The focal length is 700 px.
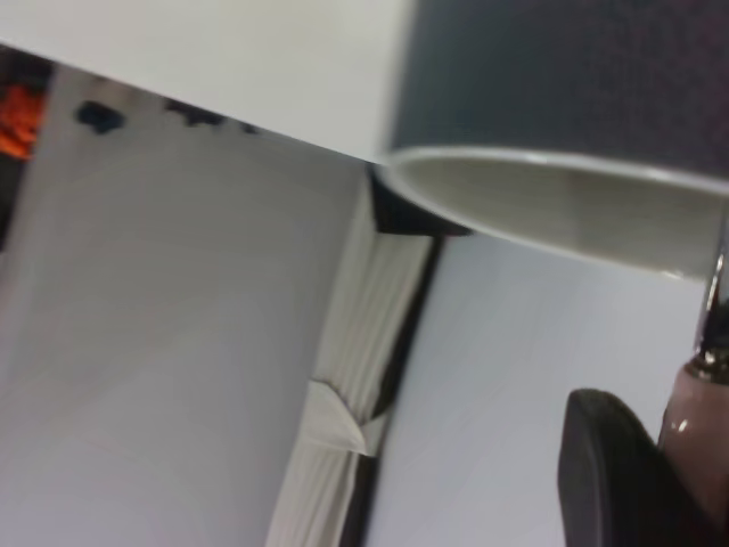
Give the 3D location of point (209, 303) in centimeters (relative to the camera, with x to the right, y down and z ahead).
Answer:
(-29.0, 3.9, 124.1)

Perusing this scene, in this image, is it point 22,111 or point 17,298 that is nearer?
point 17,298

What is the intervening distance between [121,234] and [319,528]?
591 mm

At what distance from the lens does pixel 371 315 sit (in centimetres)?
114.6

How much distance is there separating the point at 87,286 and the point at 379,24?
951mm

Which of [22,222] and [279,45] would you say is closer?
[279,45]

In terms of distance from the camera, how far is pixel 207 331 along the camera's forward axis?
124.3 centimetres

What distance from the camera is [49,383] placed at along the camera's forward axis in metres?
1.159

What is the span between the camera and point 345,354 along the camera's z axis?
46.15 inches

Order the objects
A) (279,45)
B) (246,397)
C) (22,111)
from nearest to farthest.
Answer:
(279,45) < (246,397) < (22,111)

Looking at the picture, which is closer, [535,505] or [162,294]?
[535,505]

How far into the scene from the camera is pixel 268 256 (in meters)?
1.275

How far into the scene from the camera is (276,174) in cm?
127.3

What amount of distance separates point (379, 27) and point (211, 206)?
91.8 cm

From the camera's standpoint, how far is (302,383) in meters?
1.306

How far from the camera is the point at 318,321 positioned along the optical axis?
4.307 feet

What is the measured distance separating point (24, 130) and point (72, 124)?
125.5cm

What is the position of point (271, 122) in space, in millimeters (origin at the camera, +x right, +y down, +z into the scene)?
(-80, -127, 555)

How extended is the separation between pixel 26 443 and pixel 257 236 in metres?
0.512

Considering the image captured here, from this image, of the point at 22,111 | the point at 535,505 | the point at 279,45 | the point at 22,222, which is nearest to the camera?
the point at 279,45

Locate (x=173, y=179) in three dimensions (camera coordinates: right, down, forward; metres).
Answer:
(-0.343, -0.177, 1.210)

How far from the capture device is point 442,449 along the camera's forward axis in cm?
88.8

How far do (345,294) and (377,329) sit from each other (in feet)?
0.331
